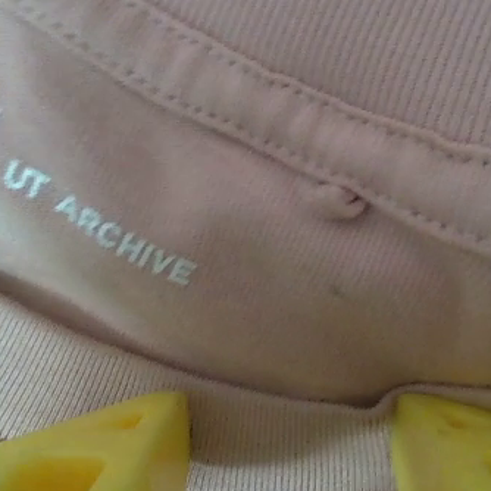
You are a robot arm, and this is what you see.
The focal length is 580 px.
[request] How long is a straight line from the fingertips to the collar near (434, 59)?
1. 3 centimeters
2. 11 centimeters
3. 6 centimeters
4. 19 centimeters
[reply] 3.
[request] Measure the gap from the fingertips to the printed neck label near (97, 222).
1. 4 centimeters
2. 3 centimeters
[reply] 1.
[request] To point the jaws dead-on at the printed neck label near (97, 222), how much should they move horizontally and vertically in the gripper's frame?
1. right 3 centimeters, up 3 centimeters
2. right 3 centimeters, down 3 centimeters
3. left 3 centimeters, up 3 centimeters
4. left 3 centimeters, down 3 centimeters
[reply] 3.
